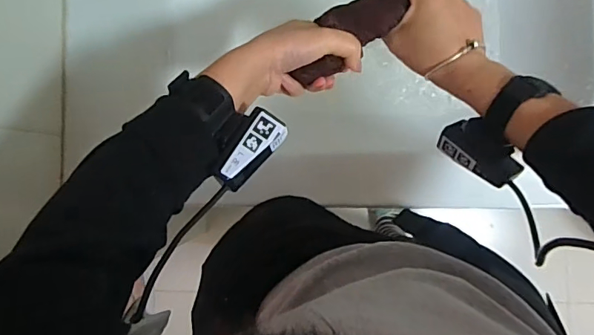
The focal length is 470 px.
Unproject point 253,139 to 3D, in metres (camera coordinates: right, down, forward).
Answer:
(-0.035, -0.023, 0.381)

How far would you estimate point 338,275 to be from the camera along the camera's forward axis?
42.8 centimetres

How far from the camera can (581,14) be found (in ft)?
1.910

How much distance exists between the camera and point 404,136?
70.0cm

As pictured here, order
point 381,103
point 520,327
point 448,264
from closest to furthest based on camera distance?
point 520,327 → point 448,264 → point 381,103

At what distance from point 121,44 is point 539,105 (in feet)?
1.569

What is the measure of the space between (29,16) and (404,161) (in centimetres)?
47.3

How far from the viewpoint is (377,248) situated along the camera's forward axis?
43.6cm

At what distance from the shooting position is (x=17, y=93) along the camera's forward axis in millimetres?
497

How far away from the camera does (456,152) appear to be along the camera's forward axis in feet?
1.460

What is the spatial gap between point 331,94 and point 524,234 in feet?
1.021

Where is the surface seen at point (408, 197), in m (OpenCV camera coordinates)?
(0.132, 0.035, 0.581)

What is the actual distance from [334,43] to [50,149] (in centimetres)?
37.3

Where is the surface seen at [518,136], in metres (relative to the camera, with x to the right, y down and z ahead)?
(0.176, -0.026, 0.395)

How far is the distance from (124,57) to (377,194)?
1.206ft

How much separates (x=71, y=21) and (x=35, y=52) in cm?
7.9

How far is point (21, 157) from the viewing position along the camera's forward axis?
1.671 feet

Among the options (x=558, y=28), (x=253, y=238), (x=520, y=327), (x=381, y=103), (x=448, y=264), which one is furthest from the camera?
(x=381, y=103)

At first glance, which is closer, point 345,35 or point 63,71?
point 345,35

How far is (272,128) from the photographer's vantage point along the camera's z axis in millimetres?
387

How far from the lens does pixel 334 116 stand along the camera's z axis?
711 millimetres

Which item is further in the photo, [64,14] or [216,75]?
[64,14]

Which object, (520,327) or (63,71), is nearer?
(520,327)
